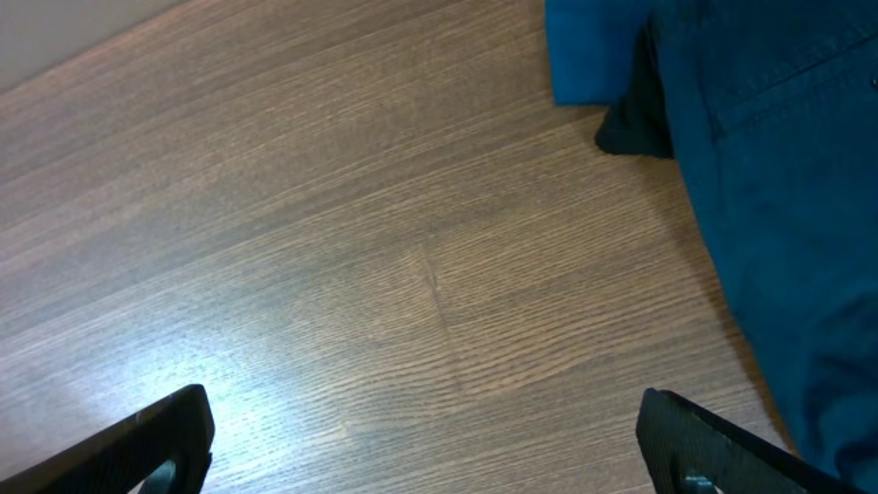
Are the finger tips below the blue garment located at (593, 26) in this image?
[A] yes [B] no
A

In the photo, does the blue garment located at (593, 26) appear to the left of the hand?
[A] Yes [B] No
B

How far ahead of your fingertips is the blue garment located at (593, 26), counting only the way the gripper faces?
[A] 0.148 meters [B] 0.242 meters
B

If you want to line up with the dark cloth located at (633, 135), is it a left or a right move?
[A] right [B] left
A

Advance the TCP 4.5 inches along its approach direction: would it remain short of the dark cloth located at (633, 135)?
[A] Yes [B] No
A

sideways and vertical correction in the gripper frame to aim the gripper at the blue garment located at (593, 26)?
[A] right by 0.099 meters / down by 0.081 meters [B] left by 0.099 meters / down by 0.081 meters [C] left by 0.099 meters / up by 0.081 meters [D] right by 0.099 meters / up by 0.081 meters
D

